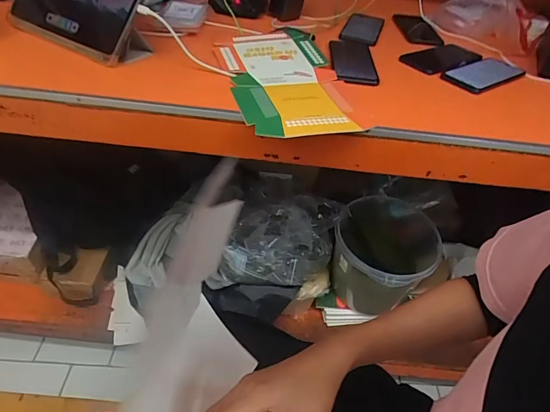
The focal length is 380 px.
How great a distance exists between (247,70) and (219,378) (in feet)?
1.426

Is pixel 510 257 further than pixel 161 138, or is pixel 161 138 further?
pixel 161 138

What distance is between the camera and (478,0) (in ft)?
2.502

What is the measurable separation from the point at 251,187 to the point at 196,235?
20.2cm

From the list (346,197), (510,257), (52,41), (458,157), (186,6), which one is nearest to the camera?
(510,257)

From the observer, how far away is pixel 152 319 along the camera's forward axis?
97.1 cm

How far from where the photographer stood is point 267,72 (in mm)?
570

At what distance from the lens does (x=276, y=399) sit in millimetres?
282

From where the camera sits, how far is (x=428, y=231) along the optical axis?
1.147 meters

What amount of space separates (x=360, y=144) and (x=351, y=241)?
66.6cm

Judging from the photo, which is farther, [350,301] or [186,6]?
[350,301]

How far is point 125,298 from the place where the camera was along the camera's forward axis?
983 mm

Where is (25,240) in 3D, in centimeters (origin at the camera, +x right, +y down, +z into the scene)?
(-62.0, 8.5, 93.5)

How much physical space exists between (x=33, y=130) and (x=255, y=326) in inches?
18.32

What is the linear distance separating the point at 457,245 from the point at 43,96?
3.349 feet

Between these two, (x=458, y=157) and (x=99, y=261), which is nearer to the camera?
(x=458, y=157)

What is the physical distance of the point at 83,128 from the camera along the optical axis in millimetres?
519

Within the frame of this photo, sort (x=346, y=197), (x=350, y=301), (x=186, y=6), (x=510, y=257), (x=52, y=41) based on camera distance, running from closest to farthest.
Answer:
(x=510, y=257), (x=52, y=41), (x=186, y=6), (x=350, y=301), (x=346, y=197)

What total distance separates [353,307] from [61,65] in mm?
836

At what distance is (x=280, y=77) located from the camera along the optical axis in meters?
0.564

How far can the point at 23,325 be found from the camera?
94.0 cm

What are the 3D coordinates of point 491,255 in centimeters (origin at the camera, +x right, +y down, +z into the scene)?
(21.9, 5.1, 38.1)

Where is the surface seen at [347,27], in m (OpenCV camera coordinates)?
(0.151, -0.370, 0.781)
